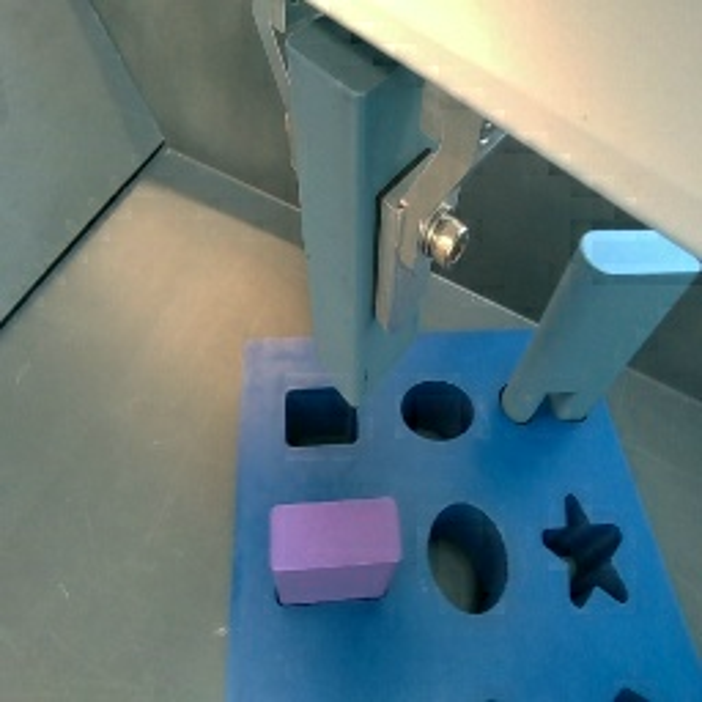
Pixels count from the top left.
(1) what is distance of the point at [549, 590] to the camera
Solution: 0.217 m from the camera.
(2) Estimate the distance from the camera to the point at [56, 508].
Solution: The depth is 0.270 m.
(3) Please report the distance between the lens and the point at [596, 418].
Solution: About 0.264 m.
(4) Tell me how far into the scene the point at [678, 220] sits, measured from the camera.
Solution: Around 0.061 m.
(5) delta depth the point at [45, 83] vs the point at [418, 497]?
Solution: Around 0.120 m, I think.
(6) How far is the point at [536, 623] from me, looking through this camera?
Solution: Roughly 0.210 m from the viewpoint.
